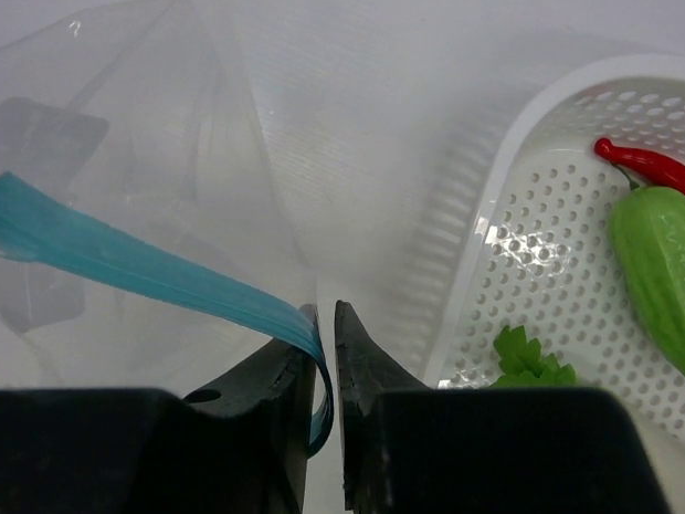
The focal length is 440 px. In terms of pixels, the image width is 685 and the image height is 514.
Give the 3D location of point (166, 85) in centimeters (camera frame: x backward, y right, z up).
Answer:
(-29.1, -11.9, 11.5)

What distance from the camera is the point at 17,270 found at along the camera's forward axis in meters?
0.307

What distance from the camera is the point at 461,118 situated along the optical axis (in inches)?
11.51

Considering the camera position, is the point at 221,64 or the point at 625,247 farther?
the point at 221,64

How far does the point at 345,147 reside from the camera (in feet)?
0.976

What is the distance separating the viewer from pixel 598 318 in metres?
0.298

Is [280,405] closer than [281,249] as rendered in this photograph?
Yes

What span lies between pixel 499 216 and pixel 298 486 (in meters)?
0.238

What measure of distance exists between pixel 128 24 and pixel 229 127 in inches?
3.81

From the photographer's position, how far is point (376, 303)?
1.008ft

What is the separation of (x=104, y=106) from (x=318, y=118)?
145 millimetres

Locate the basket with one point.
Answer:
(505, 176)

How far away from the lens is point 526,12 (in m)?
0.284

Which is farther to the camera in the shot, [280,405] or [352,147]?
[352,147]

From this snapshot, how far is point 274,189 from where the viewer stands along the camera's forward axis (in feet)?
0.987

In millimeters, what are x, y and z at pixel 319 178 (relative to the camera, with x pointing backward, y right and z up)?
(-300, -16, 54)

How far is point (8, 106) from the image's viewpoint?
11.59 inches

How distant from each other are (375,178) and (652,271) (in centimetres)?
17.8
